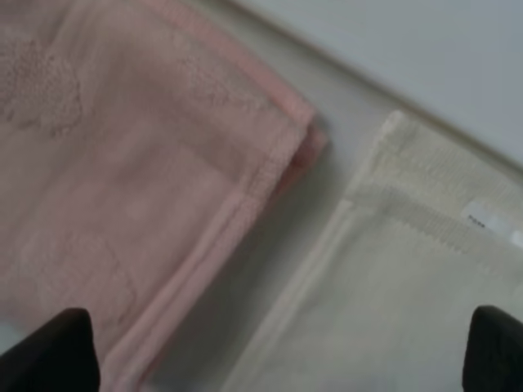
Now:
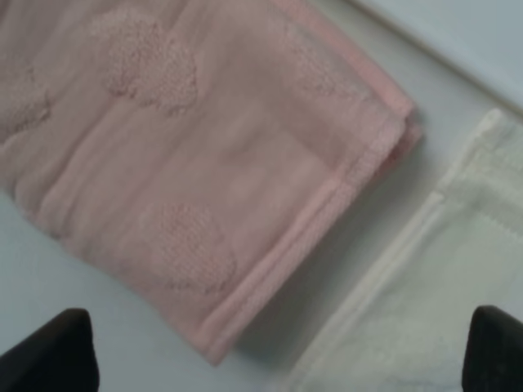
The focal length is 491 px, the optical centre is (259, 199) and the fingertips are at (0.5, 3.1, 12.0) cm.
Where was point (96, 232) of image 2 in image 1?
out of view
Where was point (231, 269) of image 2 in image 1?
[130, 298]
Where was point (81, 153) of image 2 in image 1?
out of view
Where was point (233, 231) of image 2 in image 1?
[130, 257]
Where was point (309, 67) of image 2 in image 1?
[199, 76]
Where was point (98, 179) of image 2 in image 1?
out of view
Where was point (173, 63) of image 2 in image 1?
[54, 80]
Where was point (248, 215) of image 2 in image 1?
[148, 238]
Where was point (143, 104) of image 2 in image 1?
[22, 126]
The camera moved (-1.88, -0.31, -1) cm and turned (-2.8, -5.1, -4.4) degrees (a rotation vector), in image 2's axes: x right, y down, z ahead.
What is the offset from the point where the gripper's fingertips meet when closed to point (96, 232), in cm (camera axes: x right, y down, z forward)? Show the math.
Same point in image 1: out of view, so can't triangulate
Depth ≈ 18.2 cm
Right of the camera = (x − centre x) × depth ÷ focal length = (96 − 259) × 18.2 ÷ 491 = -6.0 cm
Down from the camera = (y − centre y) × depth ÷ focal length = (232 − 199) × 18.2 ÷ 491 = 1.2 cm
Offset = (right, down, depth) − fingertips = (-6.0, 1.2, 18.2) − (0.5, 3.1, 12.0) = (-6.5, -1.9, 6.2) cm
Between the fingers? no
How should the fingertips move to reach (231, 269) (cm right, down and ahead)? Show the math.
Same point in image 1: (130, 298)
Lens distortion: small
Corrected for the turn = (130, 298) rotated by (2.8, 5.1, 4.4) degrees = (171, 263)
Disparity in x = 171 − 231 = -60 px
Pixels from centre = 171 − 259 = -88 px
Depth = (focal length × move right − pixels from centre × move ahead) ÷ disparity = (491 × (-1.88) − (-88) × (-1)) ÷ (-60) = (-923.08 − 88) ÷ (-60) = -1011.08 ÷ (-60) = 16.9 cm
Right of the camera = (x − centre x) × depth ÷ focal length = (231 − 259) × 16.9 ÷ 491 = -1.0 cm
Down from the camera = (y − centre y) × depth ÷ focal length = (269 − 199) × 16.9 ÷ 491 = 2.4 cm
Offset = (right, down, depth) − fingertips = (-1.0, 2.4, 16.9) − (0.5, 3.1, 12.0) = (-1.5, -0.7, 4.9) cm
Between the fingers? no
